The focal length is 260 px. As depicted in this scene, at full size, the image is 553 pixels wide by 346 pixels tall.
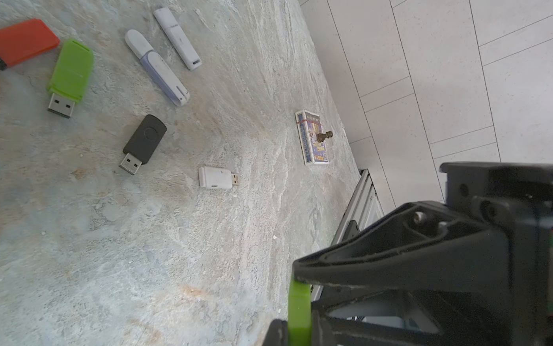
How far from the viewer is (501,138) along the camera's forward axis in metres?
0.538

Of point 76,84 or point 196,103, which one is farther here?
point 196,103

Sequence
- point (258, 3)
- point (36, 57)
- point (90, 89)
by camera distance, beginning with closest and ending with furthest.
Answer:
point (36, 57) < point (90, 89) < point (258, 3)

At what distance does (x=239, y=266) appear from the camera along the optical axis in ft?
0.920

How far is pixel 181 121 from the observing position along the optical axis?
0.266m

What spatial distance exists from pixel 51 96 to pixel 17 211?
7.1 centimetres

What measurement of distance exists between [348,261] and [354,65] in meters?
0.590

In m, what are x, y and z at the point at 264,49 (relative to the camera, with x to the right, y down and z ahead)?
(-0.016, -0.178, 0.415)

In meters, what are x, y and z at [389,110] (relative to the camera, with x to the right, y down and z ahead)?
(0.277, -0.141, 0.616)

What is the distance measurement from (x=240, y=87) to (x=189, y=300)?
237 millimetres

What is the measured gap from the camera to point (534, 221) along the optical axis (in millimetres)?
86

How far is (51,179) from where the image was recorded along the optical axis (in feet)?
0.588

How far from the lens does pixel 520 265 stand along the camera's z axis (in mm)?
86

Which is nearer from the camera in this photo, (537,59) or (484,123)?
(537,59)

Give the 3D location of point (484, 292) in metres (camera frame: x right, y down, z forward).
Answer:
(0.080, 0.043, 0.093)

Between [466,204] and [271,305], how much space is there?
0.249 metres

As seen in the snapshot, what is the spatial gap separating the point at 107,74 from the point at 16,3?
0.056 meters

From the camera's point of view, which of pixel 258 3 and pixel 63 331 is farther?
pixel 258 3

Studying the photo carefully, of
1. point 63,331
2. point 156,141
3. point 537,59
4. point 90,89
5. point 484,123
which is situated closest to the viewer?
point 63,331

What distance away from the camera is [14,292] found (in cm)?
15.5

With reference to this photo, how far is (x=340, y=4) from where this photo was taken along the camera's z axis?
576 millimetres

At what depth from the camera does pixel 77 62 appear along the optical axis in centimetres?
19.9

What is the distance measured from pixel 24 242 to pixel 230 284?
157mm
